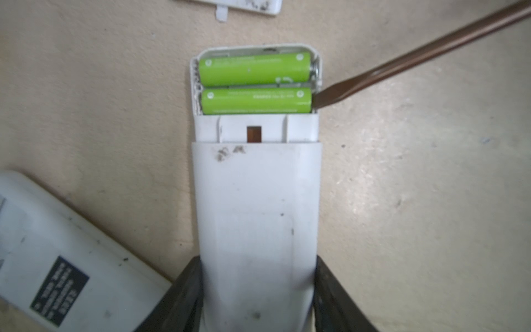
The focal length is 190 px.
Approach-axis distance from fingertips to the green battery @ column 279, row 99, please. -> Something like 0.9 centimeters.
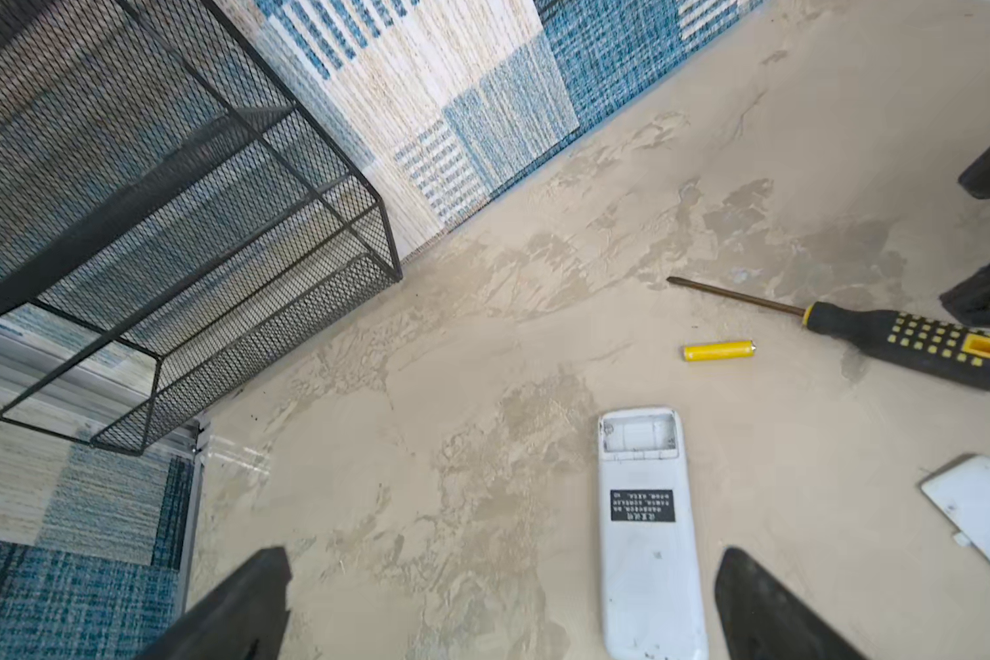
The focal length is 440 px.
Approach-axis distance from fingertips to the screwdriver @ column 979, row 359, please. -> Something like 12.4 centimeters.
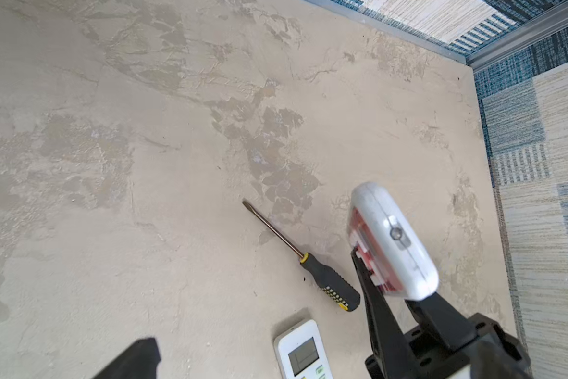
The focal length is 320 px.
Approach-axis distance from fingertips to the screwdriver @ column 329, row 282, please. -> Something like 23.8 centimeters.
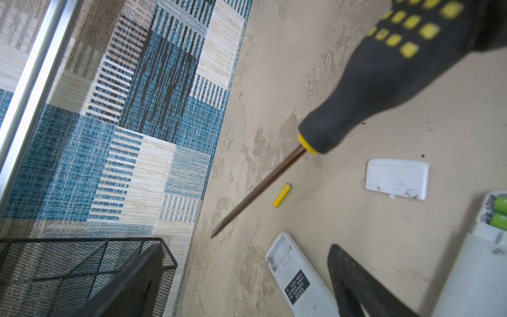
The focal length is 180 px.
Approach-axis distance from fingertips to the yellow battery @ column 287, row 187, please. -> Something like 16.3 centimeters.
